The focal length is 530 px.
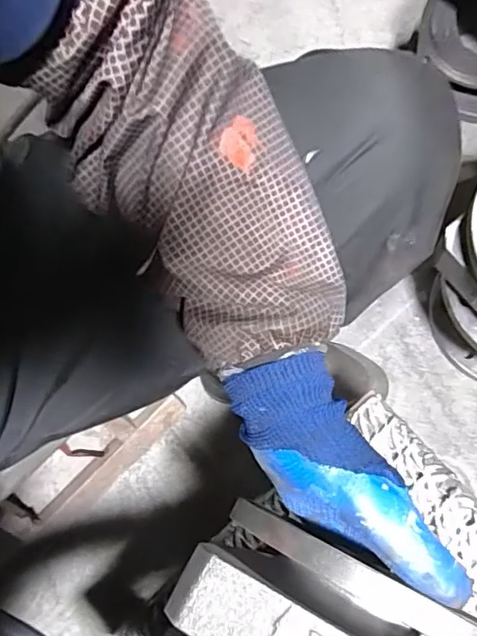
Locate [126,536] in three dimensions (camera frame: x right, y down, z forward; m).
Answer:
(-0.144, 0.287, 0.665)

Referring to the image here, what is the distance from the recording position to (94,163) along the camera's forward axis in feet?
0.948

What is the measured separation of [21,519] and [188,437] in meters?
0.223

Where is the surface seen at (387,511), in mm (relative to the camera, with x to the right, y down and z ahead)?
(72, 95, 240)

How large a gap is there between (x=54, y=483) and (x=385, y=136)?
603mm

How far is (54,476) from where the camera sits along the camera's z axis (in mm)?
700

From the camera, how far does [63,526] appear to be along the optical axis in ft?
2.182

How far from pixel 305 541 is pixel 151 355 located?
0.555 feet

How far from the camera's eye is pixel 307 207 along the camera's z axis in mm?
286

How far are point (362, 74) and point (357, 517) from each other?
0.232 m

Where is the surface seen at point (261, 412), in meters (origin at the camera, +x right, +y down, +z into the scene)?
(0.012, 0.051, 0.270)

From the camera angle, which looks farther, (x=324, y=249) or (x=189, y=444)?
(x=189, y=444)

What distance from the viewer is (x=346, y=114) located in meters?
0.301

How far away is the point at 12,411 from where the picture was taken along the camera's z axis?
0.377 metres

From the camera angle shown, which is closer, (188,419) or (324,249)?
(324,249)

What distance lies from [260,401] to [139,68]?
15.5cm

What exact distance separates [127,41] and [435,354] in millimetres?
565

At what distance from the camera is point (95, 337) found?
357mm

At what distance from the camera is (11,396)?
1.206 ft

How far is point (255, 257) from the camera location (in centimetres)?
27.6
